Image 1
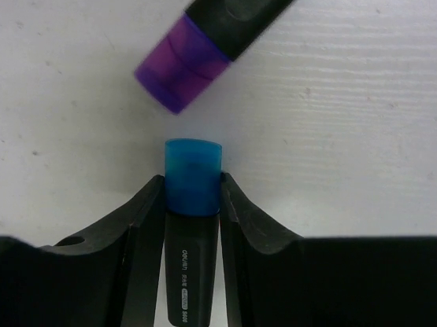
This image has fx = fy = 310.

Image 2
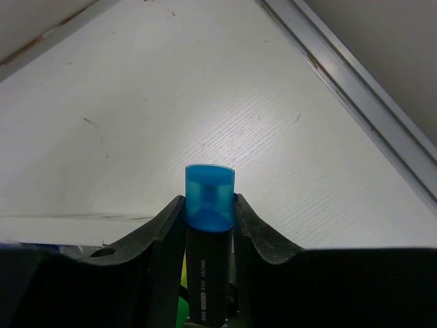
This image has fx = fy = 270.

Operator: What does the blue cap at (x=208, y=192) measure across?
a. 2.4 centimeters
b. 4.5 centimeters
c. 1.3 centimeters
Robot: a. 2.4 centimeters
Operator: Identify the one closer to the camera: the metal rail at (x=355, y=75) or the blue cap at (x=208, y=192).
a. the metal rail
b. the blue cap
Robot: b. the blue cap
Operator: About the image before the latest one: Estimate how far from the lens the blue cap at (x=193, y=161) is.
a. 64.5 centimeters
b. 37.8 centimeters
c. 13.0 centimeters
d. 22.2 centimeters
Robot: c. 13.0 centimeters
